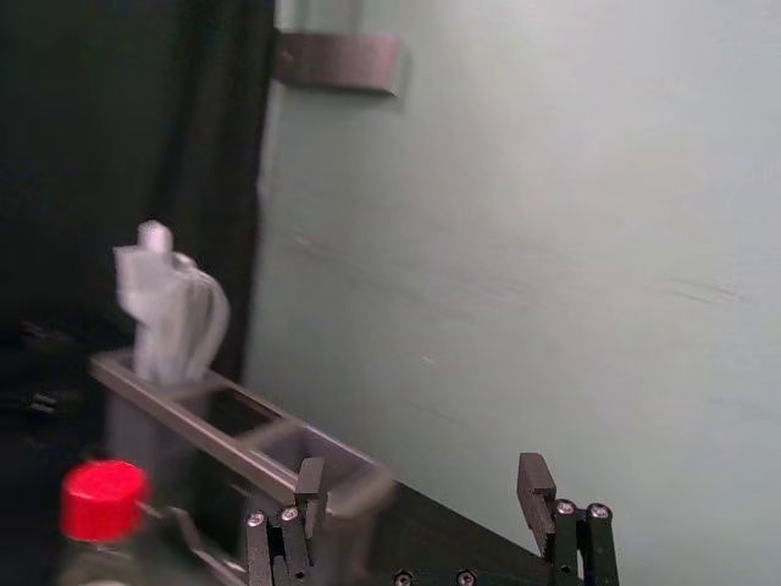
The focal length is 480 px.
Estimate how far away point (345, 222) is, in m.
0.895
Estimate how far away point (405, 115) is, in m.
0.807
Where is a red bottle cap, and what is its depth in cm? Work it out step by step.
Pixel: (104, 491)
Edge pixels: (102, 542), (105, 461)
Size in the image = sqrt((105 - 102)^2 + (542 - 461)^2) = 81 px
Real size ≈ 3.6 cm
Depth = focal length * real size / size in the image = 480 * 3.6 / 81 = 21.3 cm
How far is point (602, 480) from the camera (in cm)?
73.0
